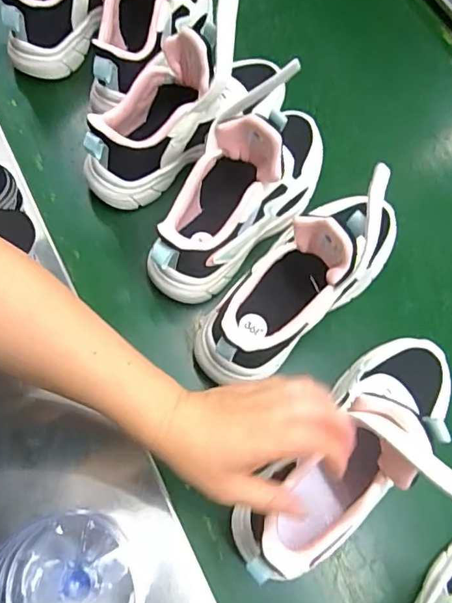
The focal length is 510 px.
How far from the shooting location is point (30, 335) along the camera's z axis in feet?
0.964

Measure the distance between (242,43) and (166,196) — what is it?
25.4 cm

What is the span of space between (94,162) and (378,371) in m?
0.337

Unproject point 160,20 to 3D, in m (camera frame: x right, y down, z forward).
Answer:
(-0.070, -0.297, 0.529)

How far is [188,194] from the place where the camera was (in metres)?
0.467

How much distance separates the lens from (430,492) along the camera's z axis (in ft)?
1.563

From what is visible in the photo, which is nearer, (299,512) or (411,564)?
(299,512)

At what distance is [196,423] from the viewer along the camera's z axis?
31.9 centimetres

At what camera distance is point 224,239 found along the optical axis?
455 millimetres

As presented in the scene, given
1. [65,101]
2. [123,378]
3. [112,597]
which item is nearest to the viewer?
[123,378]

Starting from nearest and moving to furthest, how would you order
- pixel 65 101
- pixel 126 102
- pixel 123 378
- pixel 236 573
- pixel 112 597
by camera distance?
1. pixel 123 378
2. pixel 112 597
3. pixel 236 573
4. pixel 126 102
5. pixel 65 101

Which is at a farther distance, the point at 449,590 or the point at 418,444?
the point at 449,590

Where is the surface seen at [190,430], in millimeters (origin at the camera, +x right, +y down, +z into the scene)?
(-22, 80, 317)

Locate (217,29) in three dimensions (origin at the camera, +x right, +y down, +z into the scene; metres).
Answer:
(-0.008, -0.240, 0.444)

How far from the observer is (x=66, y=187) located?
557 mm

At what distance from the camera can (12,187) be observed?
0.479 meters

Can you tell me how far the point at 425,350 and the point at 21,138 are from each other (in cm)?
49.5

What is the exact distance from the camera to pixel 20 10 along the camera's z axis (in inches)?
20.45

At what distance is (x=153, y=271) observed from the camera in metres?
0.489

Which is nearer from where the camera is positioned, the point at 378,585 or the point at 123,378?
the point at 123,378

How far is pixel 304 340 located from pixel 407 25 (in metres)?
0.442

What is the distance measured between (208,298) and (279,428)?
0.712ft

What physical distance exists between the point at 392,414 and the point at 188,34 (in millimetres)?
369
